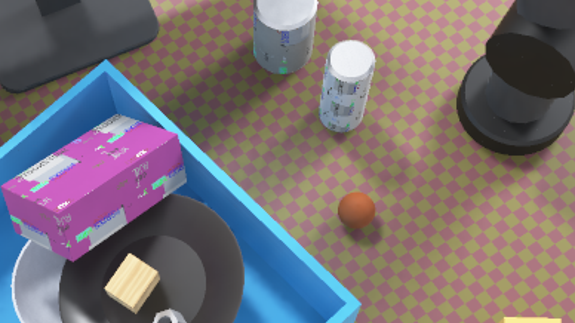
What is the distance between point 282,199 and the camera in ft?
3.842

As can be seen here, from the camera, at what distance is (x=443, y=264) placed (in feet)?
3.756

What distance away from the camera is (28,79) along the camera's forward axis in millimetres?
1216

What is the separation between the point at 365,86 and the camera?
1.113 metres

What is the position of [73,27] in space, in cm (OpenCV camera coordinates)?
(-27.6, -17.5, 124.9)

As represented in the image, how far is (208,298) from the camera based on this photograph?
40.13 inches

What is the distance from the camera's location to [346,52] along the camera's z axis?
110.0 cm

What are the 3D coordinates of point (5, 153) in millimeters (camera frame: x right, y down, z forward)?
(-313, -11, 1054)

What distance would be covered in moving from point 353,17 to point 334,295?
0.416 meters

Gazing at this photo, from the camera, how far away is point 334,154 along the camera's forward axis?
119.7 cm

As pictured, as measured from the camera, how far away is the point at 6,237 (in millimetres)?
1136
